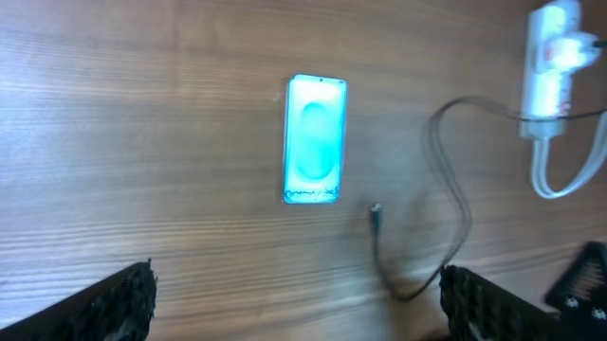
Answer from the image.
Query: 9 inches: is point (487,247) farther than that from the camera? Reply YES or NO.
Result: YES
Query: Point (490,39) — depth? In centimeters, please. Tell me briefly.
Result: Relative to the camera, point (490,39) sits at a depth of 45.8 centimeters.
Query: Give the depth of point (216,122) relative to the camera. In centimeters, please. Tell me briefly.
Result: The estimated depth of point (216,122) from the camera is 32.9 centimeters.
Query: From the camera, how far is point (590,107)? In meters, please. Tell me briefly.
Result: Point (590,107) sits 0.563 meters from the camera.
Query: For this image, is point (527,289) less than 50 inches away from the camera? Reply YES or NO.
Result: YES
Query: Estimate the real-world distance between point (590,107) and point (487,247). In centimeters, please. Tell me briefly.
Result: The straight-line distance between point (590,107) and point (487,247) is 33.9 centimeters.
